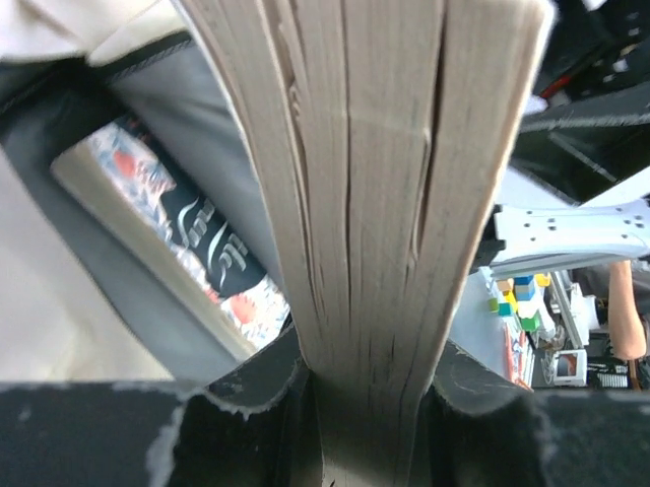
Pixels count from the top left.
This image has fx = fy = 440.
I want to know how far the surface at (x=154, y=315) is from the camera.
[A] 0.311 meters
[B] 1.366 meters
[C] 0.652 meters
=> A
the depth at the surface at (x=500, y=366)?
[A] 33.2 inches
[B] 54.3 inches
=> A
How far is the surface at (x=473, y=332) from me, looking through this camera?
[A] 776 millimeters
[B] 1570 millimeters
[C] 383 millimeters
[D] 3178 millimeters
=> A
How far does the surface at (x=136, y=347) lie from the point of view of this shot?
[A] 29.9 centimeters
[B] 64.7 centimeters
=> A
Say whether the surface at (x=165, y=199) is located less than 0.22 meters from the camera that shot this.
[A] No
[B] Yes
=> A
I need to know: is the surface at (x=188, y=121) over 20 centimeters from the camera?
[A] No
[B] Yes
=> B
